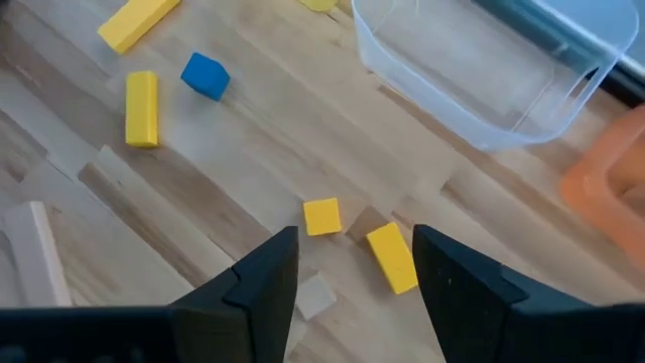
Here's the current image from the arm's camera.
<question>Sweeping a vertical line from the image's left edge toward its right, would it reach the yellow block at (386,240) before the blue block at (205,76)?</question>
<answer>no</answer>
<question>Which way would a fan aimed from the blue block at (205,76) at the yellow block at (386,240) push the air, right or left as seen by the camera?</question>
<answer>right</answer>
